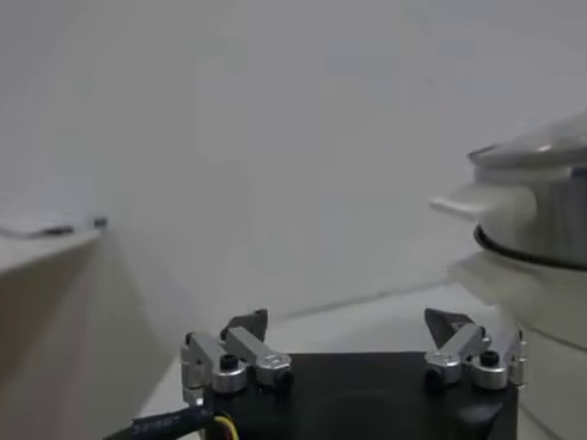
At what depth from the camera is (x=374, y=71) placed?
0.592 meters

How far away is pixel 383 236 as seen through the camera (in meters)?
0.629

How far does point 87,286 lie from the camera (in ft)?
2.136

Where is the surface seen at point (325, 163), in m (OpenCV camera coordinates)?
(0.052, -0.089, 0.615)

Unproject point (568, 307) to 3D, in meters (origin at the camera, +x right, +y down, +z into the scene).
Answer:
(0.175, 0.056, 0.234)

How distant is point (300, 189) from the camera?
0.622 m

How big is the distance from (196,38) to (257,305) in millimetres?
421

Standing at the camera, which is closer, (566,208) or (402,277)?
(566,208)

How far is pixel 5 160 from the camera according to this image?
2.073ft

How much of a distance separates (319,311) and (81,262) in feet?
1.265

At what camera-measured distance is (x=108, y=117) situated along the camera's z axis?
61.8cm

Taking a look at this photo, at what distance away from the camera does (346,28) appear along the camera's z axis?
586 millimetres

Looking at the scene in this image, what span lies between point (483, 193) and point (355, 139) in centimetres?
36.3

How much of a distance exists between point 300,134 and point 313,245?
0.176m

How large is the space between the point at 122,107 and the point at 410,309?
20.74 inches

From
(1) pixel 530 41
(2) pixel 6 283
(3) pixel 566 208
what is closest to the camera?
(3) pixel 566 208

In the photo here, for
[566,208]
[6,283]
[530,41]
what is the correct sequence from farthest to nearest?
[6,283]
[530,41]
[566,208]

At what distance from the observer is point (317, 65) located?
59.4 centimetres

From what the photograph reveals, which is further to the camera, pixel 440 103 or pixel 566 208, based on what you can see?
pixel 440 103

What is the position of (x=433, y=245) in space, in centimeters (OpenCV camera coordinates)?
(23.1, 4.2, 62.9)

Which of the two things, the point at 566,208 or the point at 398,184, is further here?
the point at 398,184

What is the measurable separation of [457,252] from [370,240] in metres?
0.148

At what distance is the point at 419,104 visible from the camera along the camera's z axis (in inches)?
23.48
